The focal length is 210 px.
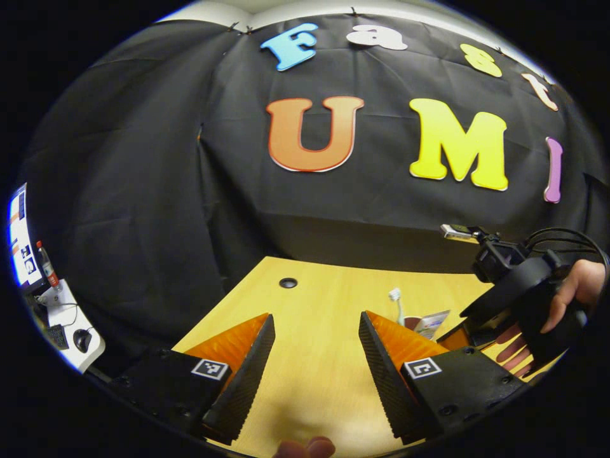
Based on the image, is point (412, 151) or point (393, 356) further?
point (412, 151)

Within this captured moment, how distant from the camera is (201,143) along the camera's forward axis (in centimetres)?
61.1

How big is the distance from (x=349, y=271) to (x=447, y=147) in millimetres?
553

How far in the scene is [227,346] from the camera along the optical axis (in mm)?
97

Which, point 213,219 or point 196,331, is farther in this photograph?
point 213,219

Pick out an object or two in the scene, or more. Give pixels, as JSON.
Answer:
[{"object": "cup", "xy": [412, 322]}, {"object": "white side table", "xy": [68, 322]}]

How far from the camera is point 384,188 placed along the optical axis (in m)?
0.560

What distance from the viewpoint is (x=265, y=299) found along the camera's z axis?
19.46 inches

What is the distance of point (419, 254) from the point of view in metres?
0.592

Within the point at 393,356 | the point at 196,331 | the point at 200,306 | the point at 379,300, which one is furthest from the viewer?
the point at 200,306

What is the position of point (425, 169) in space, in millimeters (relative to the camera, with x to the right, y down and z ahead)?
(350, -203, 501)

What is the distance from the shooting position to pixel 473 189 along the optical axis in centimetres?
45.8

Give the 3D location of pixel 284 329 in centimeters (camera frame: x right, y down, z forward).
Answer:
(-4.9, 24.7, 39.1)

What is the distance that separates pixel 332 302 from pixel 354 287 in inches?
3.90

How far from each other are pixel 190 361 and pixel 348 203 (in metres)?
0.589

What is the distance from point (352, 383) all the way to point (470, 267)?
624 millimetres

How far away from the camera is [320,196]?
24.35 inches

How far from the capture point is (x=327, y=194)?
0.612 m
